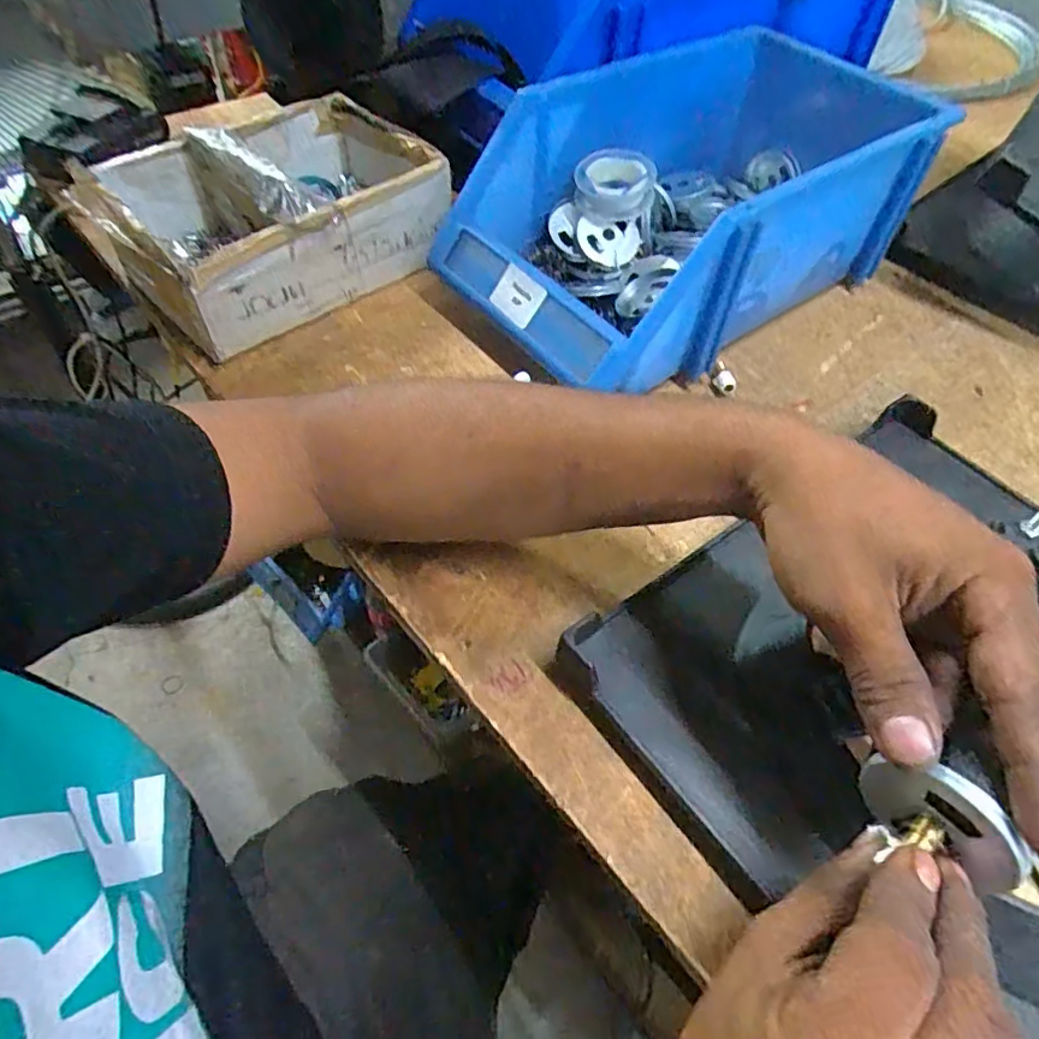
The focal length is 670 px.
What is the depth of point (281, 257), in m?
0.457
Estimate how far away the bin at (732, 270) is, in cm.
48.5
